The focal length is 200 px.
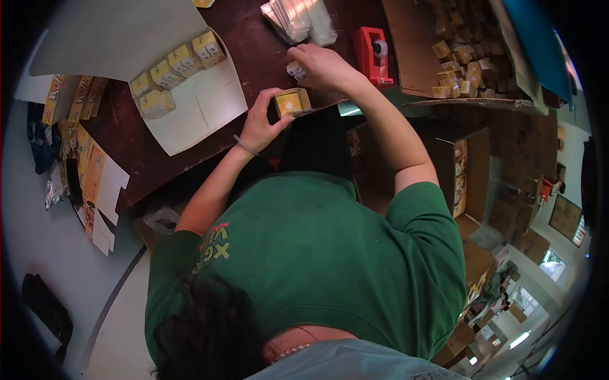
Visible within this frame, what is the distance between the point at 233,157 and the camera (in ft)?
1.199

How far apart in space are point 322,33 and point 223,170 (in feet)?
1.172

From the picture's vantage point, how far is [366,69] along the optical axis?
1.196ft

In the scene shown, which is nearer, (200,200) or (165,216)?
(200,200)

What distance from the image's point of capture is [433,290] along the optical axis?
5.87 inches

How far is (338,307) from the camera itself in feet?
0.533

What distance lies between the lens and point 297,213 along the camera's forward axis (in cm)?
26.3

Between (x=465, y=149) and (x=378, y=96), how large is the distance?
1.822ft

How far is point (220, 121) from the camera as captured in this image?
0.375 metres

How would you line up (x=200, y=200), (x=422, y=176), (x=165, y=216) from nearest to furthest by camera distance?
(x=422, y=176)
(x=200, y=200)
(x=165, y=216)

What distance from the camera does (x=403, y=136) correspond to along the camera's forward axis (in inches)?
11.63

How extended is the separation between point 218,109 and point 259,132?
12.1cm

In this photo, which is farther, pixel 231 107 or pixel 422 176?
pixel 231 107

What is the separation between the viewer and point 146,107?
0.271m

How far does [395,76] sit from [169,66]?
0.532m

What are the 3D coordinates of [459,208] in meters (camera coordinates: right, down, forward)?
(0.685, 0.098, 0.626)

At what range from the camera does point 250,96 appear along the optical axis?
0.384 metres

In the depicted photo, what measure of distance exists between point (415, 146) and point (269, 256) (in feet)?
0.994

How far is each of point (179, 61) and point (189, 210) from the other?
0.981ft

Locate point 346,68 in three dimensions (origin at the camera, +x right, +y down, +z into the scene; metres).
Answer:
(0.078, -0.198, 0.278)

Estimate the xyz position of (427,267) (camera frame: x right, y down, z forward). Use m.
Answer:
(0.142, 0.091, 0.168)

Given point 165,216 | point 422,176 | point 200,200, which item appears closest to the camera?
point 422,176
